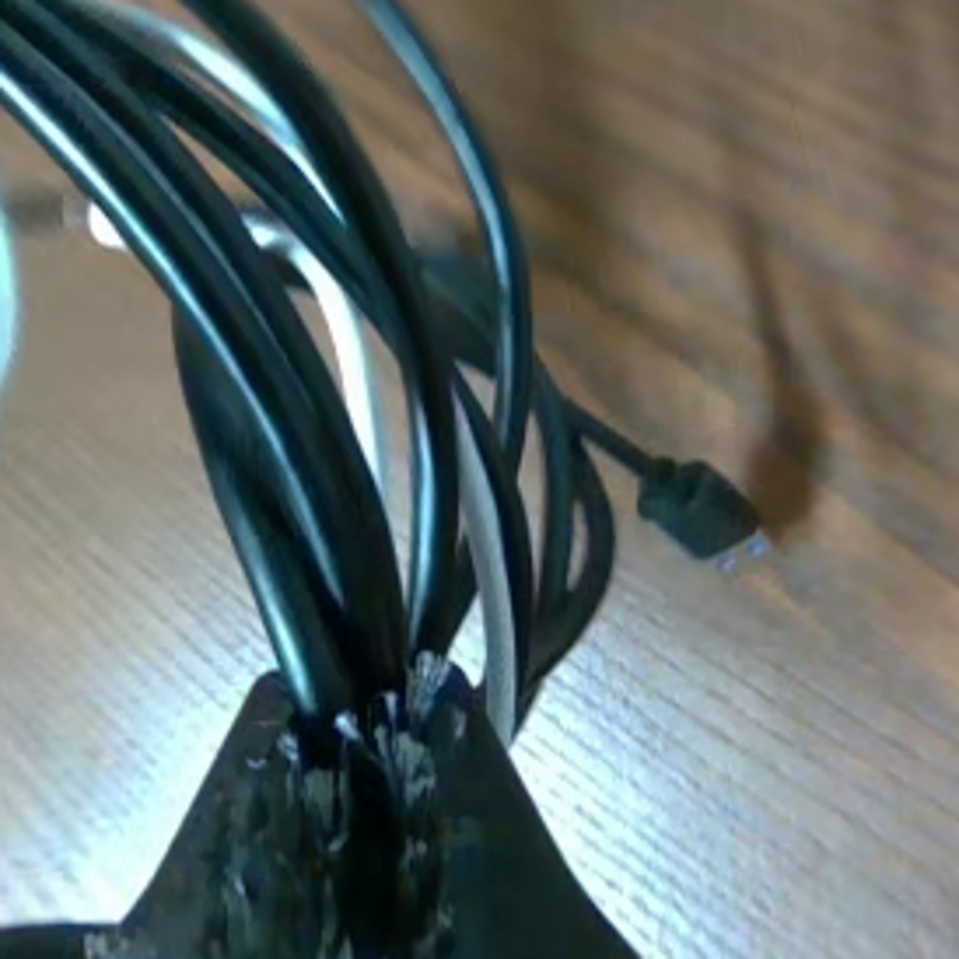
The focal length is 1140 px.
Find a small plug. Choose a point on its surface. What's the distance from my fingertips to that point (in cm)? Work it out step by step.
Where the fingertips would meet: at (330, 793), depth ~ 9.5 cm
Small plug: at (698, 505), depth ~ 21.7 cm
Forward = object depth - fingertip depth = 21.7 - 9.5 = 12.2 cm
Right of the fingertips ~ 7.0 cm
Down from the fingertips ~ -1.0 cm
Total distance = sqrt(forward**2 + right**2 + down**2) = sqrt(12.2**2 + 7.0**2 + (-1.0)**2) = 14.1 cm
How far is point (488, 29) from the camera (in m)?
0.256
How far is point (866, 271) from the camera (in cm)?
21.5
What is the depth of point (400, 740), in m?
0.081
